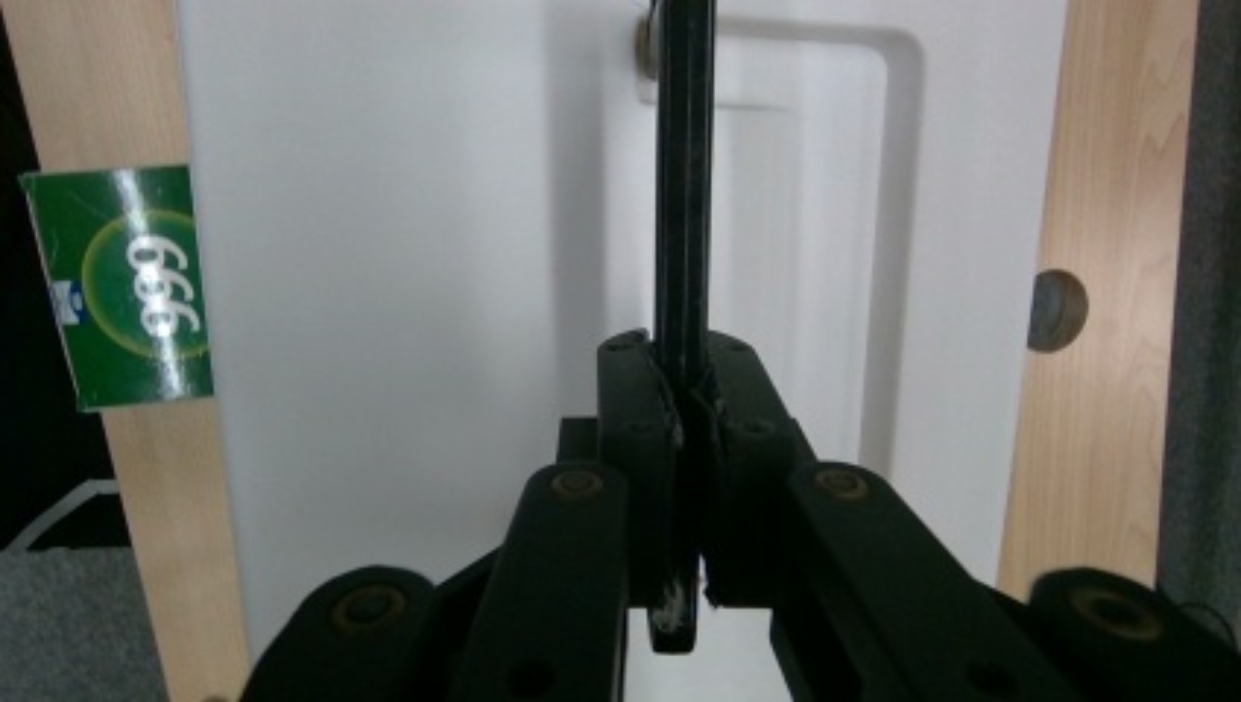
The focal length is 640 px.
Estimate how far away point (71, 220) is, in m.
0.22
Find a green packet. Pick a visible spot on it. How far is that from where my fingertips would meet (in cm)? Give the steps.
Where the fingertips would meet: pixel (669, 387), depth ≈ 11.2 cm
Green packet: pixel (115, 214), depth ≈ 22.3 cm
Forward = object depth - fingertip depth = 22.3 - 11.2 = 11.1 cm
Right of the fingertips ≈ -18.7 cm
Down from the fingertips ≈ -5.5 cm
Straight-line distance = √(forward² + right² + down²) = √(11.1² + (-18.7)² + (-5.5)²) = 22.4 cm
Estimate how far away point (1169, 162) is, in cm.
36.4
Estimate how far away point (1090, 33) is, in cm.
34.5
